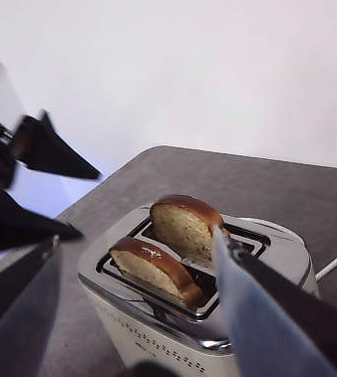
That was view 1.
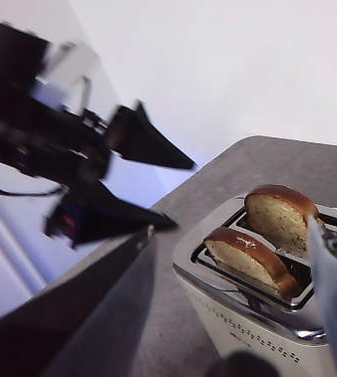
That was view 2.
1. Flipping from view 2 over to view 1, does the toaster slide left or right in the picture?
Left
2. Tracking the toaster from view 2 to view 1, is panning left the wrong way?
No
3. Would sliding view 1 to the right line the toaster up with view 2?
Yes
